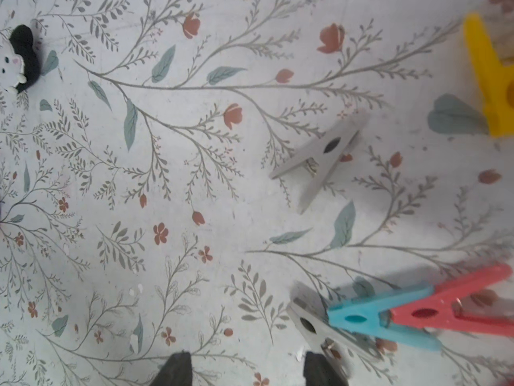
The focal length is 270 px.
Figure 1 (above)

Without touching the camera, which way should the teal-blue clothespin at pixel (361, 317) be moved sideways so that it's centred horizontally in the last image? Left.
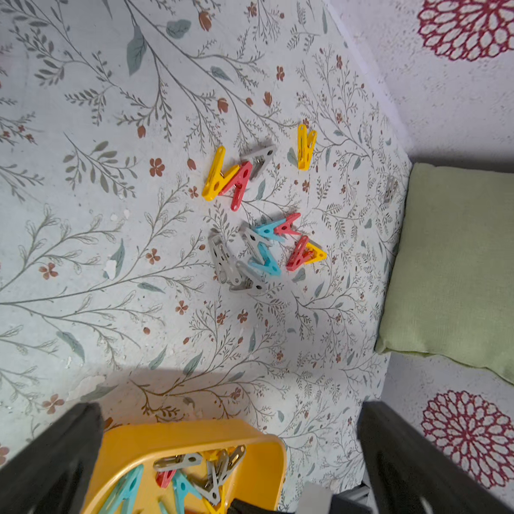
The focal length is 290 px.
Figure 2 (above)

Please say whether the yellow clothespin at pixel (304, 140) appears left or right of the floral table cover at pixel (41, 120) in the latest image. Right.
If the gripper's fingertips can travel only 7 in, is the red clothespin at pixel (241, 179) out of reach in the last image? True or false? True.
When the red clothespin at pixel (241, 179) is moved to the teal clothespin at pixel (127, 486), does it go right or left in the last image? Left.
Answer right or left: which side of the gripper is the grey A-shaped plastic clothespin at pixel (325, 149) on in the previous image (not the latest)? Right.
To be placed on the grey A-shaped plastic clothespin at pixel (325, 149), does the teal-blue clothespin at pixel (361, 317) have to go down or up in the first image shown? Up.
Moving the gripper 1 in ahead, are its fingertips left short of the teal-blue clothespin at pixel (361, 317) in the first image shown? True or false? True.
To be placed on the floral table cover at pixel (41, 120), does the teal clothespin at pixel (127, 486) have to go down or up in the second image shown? Up.
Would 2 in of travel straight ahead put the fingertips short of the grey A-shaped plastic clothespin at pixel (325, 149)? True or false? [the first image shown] True.
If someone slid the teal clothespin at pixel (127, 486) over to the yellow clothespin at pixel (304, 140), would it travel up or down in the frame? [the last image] Up.
